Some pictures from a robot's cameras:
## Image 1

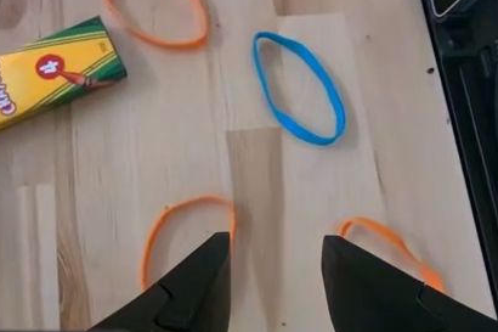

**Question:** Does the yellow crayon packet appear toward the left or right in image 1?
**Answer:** Left.

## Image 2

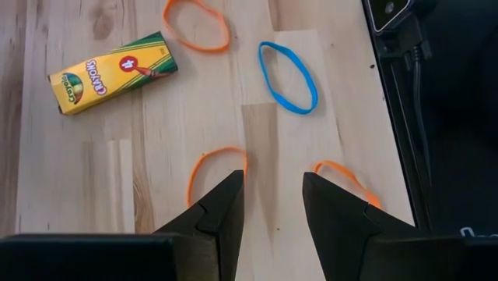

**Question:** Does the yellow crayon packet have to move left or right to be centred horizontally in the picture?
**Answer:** Right.

